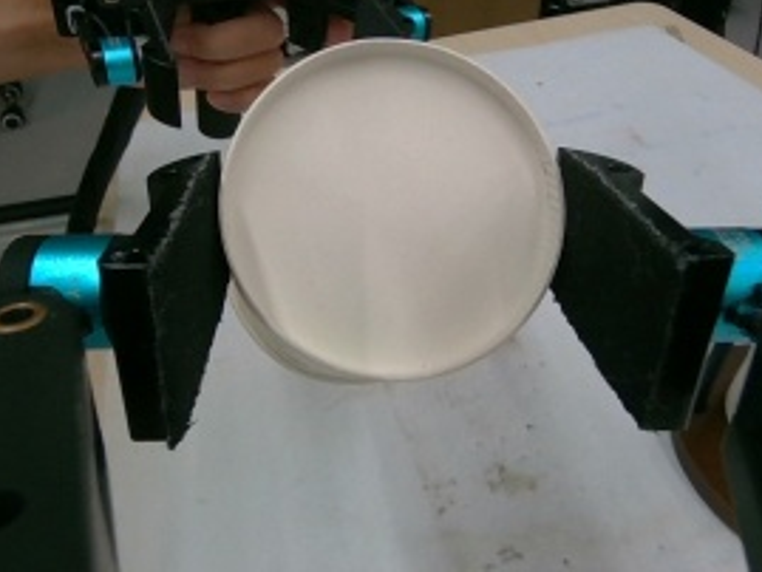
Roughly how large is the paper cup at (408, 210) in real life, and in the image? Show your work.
True size ≈ 5.4 cm
Edges: (222, 210), (562, 210)
Apparent size = 562 − 222 = 340 px
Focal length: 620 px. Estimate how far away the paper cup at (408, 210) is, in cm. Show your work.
Distance = focal length × true size / apparent size = 620 × 5.4 / 340 = 9.8 cm
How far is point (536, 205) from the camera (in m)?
0.099
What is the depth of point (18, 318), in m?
0.070
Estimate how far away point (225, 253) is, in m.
0.095
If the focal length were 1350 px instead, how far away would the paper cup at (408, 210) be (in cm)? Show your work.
Distance = focal length × true size / apparent size = 1350 × 5.4 / 340 = 21.4 cm
